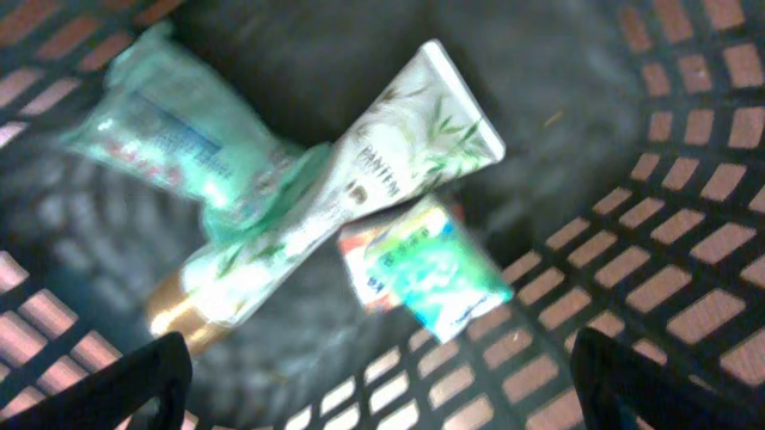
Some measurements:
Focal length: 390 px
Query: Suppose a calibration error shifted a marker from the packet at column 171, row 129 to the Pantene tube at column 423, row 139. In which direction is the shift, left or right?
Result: right
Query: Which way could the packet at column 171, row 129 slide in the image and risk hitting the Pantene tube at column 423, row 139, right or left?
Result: right
